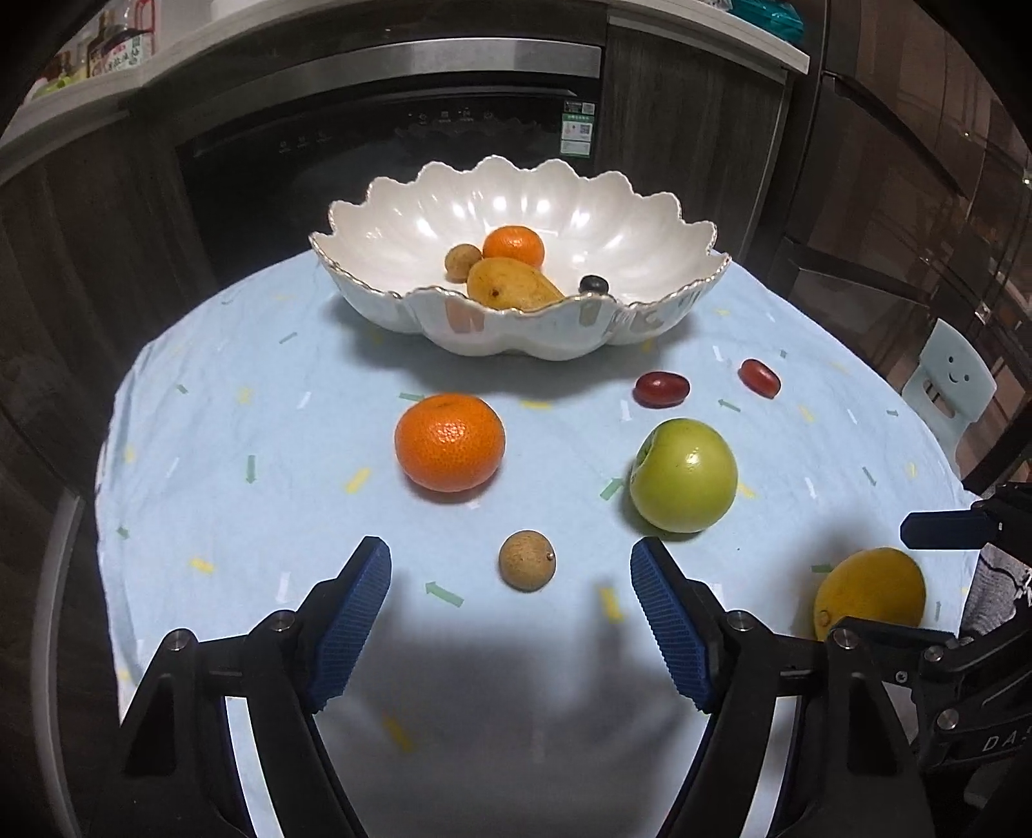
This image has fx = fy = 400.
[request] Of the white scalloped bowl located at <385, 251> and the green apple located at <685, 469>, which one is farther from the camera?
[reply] That would be the white scalloped bowl.
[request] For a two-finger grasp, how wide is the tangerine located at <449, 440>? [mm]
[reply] Around 46 mm, I'd say.
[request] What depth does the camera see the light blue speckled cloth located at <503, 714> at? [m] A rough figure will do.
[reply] Estimated at 0.12 m.
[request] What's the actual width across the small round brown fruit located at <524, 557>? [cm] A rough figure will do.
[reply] It measures about 2 cm.
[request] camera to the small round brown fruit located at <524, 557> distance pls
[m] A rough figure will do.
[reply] It's roughly 0.14 m from the lens.
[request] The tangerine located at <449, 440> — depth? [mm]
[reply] Its depth is about 153 mm.
